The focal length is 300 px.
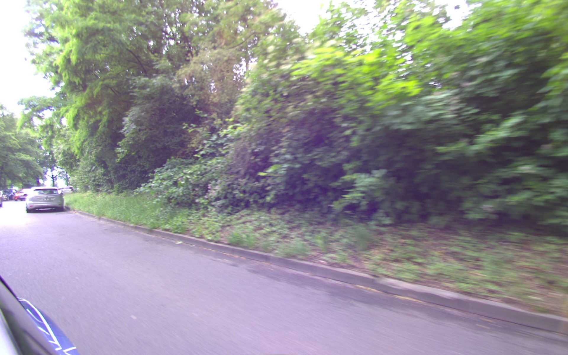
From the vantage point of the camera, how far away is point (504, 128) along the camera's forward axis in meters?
4.76

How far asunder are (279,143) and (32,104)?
74.1ft

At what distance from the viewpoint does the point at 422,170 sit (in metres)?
5.19

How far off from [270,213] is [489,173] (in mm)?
4424

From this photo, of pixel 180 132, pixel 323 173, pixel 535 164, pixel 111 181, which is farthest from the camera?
pixel 111 181

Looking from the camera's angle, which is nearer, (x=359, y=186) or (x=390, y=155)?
(x=390, y=155)

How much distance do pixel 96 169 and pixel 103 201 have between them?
5.54m

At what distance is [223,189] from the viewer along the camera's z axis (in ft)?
26.6

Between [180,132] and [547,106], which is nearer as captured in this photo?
[547,106]

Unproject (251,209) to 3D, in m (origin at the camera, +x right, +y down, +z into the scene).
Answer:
(-0.74, 0.86, 7.85)

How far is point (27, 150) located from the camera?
47099 mm

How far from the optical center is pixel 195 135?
11.9m

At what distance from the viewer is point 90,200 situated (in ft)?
58.6

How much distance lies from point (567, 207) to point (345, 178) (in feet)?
10.8

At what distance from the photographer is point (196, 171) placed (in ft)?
31.3

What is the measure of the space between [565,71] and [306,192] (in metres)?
4.84

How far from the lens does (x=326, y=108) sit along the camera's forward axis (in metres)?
6.33

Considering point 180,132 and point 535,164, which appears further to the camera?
point 180,132

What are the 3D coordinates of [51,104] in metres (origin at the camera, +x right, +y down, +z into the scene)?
(-16.64, -5.13, 21.54)

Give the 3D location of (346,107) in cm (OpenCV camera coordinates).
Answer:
(144, -144, 636)

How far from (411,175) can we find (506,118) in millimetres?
1652

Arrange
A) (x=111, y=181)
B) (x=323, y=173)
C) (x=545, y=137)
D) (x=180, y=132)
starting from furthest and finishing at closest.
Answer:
1. (x=111, y=181)
2. (x=180, y=132)
3. (x=323, y=173)
4. (x=545, y=137)

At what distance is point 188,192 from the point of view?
366 inches
